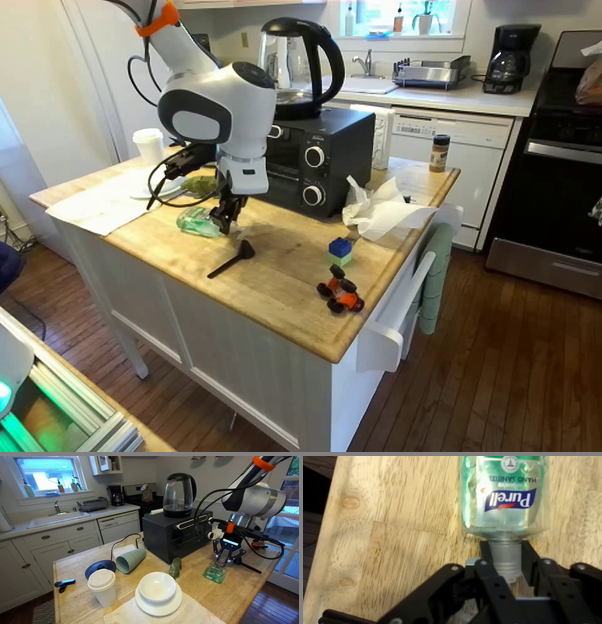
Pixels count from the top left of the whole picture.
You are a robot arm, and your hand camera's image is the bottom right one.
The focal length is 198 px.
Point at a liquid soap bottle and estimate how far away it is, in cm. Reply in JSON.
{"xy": [506, 485], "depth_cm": 14.0}
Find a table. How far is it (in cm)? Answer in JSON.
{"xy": [411, 499], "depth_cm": 17.4}
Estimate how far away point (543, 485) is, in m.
0.147
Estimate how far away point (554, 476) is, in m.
0.192
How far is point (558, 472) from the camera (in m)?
0.193
